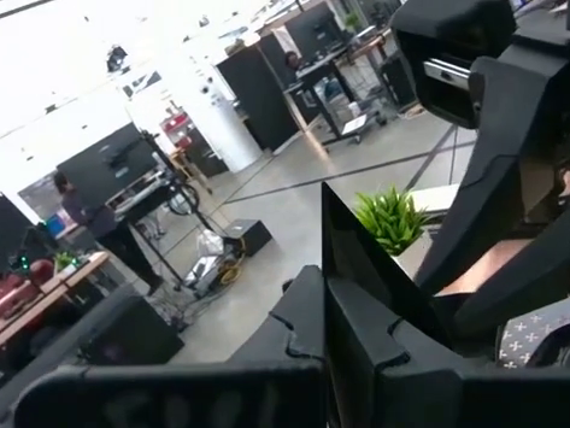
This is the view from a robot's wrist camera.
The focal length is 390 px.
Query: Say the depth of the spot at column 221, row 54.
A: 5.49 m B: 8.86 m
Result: A
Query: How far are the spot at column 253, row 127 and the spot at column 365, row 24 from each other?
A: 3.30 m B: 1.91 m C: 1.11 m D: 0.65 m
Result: B
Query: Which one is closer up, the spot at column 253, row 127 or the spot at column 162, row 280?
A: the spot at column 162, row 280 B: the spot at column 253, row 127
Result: A
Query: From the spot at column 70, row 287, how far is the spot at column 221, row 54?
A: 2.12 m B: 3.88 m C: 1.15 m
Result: B
